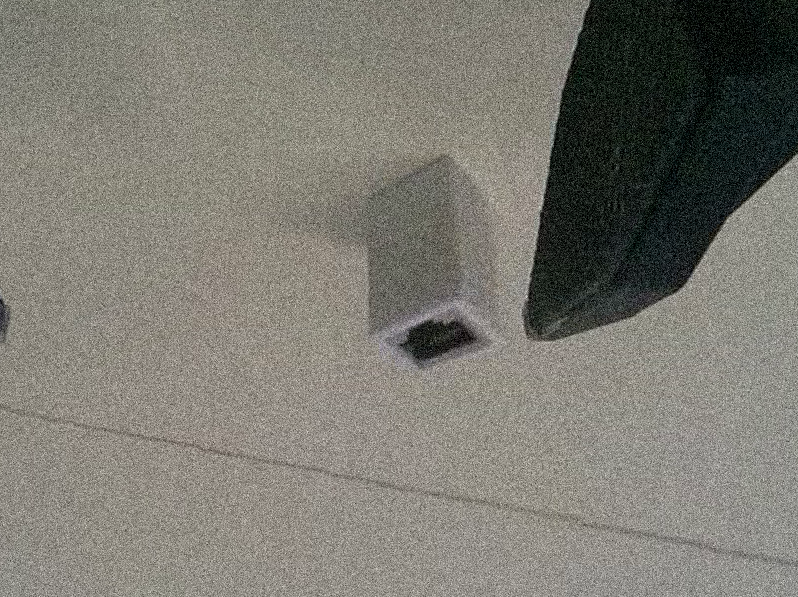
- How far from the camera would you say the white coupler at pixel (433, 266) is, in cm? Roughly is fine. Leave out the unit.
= 15
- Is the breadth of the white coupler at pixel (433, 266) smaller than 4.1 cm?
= Yes.
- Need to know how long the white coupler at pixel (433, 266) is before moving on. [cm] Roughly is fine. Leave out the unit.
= 4
